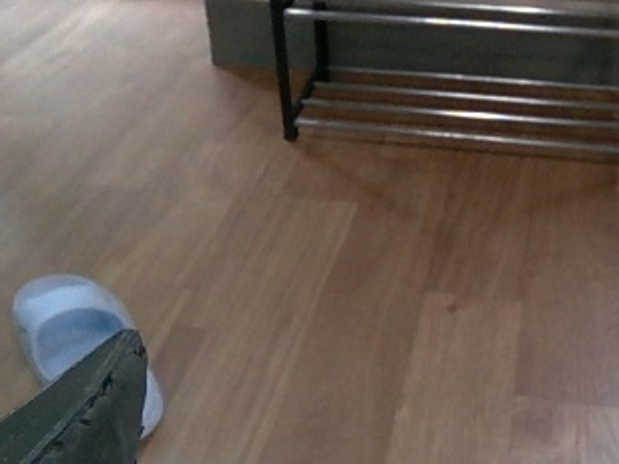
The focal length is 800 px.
Give the depth of the point at <591, 153> relative to the camera. Use cm. Round it. -> 107
Tell me how far it is between the point at <613, 141> and the point at <310, 141>. Use cm. Round it. -> 43
please estimate depth for the point at <613, 141>
Use cm. Round it. -> 110
Compute the depth difference, the point at <145, 55> minus the point at <380, 312>. Use cm. Round it. -> 57
Can you tell how far the point at <97, 161> is from the camera, in cm? Round it. -> 113
